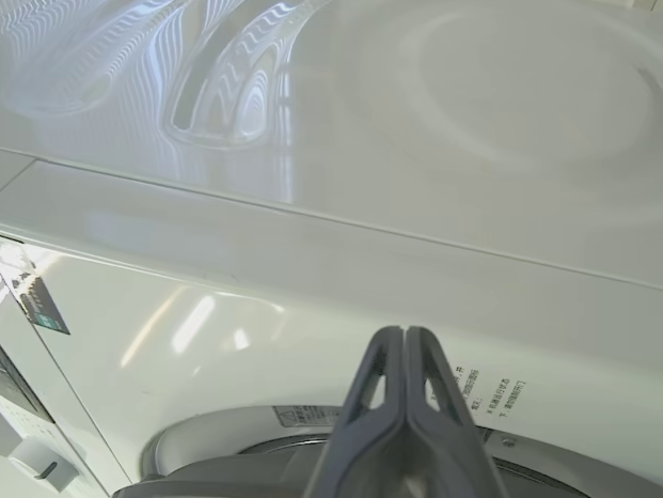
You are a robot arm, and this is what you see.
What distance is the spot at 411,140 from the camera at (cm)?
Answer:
29.4
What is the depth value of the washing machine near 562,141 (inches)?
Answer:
11.8
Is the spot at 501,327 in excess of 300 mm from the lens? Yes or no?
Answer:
no
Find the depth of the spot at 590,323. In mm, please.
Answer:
209
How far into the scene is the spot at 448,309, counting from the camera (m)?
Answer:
0.213
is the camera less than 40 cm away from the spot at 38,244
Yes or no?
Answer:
yes
